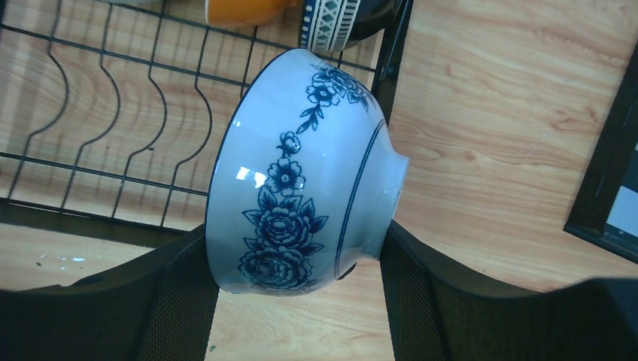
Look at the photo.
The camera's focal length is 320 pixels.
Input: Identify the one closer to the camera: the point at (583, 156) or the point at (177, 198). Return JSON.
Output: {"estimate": "point at (177, 198)"}
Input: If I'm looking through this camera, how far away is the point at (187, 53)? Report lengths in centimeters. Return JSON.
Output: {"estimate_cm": 26.9}
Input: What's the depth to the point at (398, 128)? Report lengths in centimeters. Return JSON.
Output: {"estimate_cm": 29.7}
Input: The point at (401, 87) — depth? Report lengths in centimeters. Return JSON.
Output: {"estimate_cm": 29.6}
